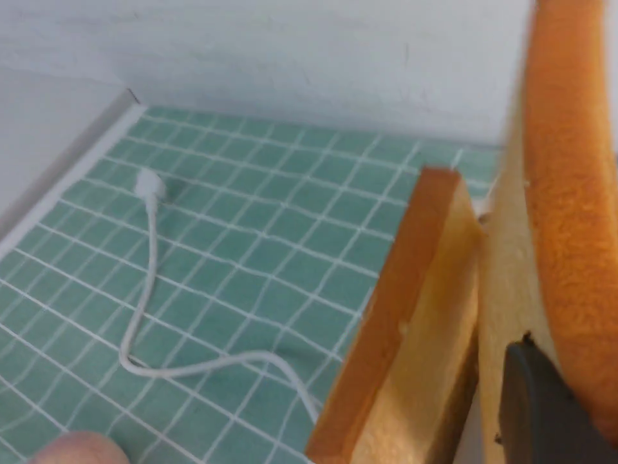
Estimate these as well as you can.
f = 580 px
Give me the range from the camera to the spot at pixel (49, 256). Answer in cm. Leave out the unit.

76.2

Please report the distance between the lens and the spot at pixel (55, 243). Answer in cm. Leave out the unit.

77.8

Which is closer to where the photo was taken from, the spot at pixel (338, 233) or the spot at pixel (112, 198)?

spot at pixel (338, 233)

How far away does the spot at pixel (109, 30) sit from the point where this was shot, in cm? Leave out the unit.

83.5

